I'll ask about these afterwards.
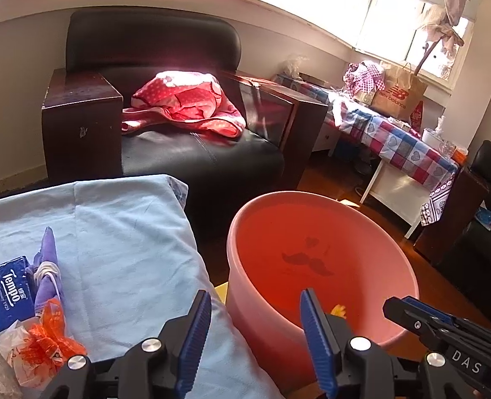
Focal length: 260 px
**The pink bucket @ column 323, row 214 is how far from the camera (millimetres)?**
Approx. 353 mm

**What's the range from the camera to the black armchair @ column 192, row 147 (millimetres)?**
Approx. 748 mm

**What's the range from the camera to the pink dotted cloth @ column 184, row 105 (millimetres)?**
Approx. 860 mm

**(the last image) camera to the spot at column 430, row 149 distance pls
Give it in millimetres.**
Approx. 1078 mm

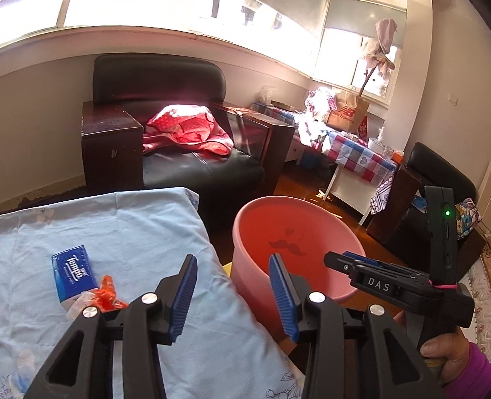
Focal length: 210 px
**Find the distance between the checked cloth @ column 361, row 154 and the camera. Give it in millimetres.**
Approx. 1236 mm

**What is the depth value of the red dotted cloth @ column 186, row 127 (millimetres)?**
Approx. 875 mm

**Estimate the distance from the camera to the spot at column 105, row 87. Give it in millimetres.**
Approx. 705 mm

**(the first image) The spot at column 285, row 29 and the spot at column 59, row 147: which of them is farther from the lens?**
The spot at column 285, row 29

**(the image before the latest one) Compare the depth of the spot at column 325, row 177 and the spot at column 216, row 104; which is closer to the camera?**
The spot at column 216, row 104

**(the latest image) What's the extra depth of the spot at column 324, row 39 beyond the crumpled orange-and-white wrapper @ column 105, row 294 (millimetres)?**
Approx. 1591 mm

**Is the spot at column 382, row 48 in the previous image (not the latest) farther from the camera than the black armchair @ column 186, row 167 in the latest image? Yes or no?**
Yes

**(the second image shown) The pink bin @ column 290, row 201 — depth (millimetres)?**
Approx. 391 mm

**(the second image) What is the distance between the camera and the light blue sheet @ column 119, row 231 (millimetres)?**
Approx. 270 mm

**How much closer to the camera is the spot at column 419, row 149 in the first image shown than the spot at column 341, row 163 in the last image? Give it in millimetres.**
239 mm

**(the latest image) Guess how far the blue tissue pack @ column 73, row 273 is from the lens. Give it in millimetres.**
Approx. 165 mm

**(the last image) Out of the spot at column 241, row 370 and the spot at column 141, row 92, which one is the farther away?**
The spot at column 141, row 92

